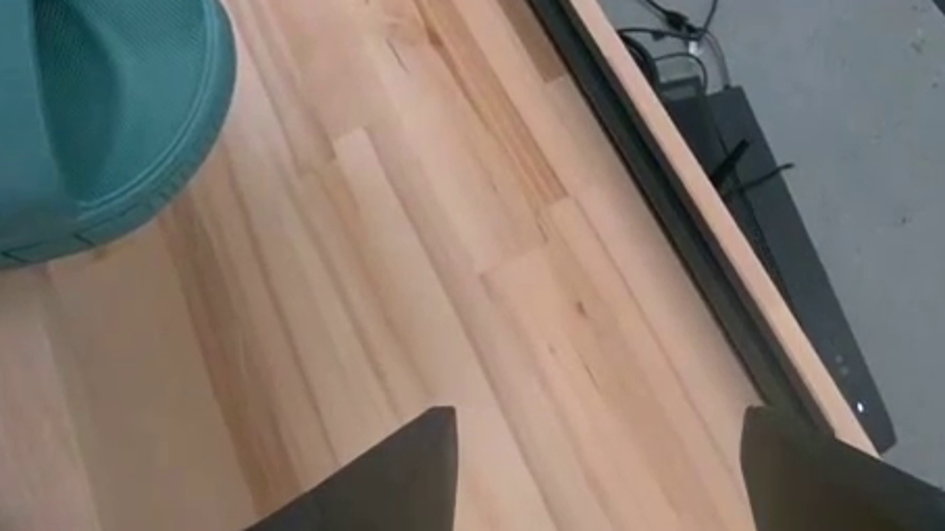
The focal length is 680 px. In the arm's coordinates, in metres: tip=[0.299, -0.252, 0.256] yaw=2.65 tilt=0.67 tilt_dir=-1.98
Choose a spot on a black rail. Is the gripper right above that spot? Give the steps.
Black rail: pixel (719, 286)
Where the gripper would land: (595, 502)
Error right in the image ≈ 0.071 m
Error up in the image ≈ 0.117 m
Image right, in the arm's axes = (cos(yaw), sin(yaw)) = (cos(2.65), sin(2.65)) = (-0.882, 0.472)
Image up, in the arm's axes = (-sin(yaw), cos(yaw)) = (-0.472, -0.882)
Move = error right · image right + error up · image up = 0.071 · (-0.882, 0.472) + 0.117 · (-0.472, -0.882) = (-0.118, -0.070) m
Target = tip + move = (0.299, -0.252) + (-0.118, -0.070) = (0.181, -0.322) m
Length of the move = √((-0.118)² + (-0.070)²) = 0.137 m
Lined up (within 0.02 m)? 0.137 ≥ 0.02, so no
